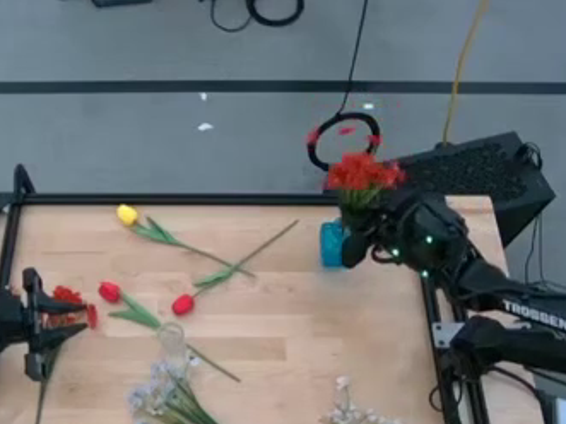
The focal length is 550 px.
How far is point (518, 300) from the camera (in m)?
0.764
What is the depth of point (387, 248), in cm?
90.2
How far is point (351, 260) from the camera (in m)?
0.892
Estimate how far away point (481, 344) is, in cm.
88.4
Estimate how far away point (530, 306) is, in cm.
75.2
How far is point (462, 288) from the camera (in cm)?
81.6
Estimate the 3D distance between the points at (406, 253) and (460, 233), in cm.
10.8
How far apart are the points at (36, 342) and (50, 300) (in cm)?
7.3
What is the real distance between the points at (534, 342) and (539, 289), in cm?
11.0
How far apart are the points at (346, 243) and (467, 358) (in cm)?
28.6
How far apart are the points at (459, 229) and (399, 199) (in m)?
0.108
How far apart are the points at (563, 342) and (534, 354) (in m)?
0.042
